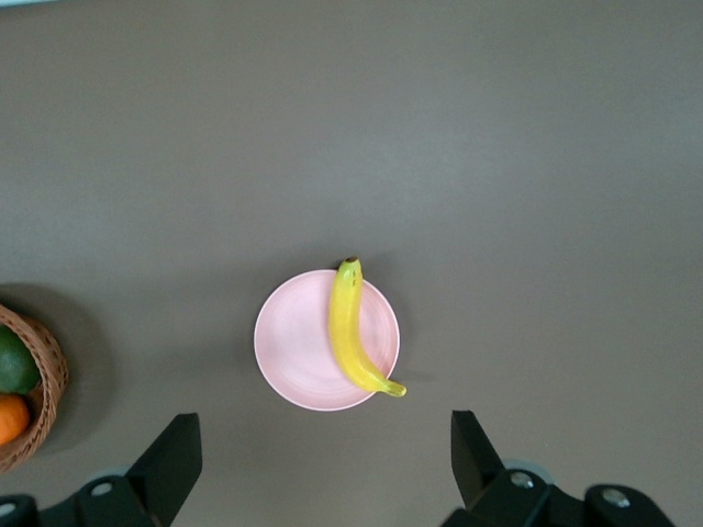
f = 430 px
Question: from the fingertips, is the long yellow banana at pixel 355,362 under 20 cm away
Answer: No

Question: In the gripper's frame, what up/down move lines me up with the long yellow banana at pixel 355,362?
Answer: Down 11.4 cm

